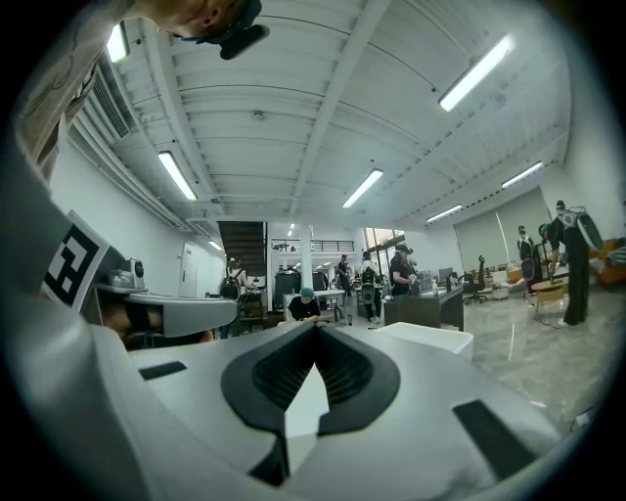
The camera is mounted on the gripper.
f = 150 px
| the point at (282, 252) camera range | 4.96 meters. |
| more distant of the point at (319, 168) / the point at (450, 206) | The point at (450, 206). |
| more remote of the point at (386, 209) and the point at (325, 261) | The point at (325, 261). |
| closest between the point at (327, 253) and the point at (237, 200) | The point at (237, 200). |
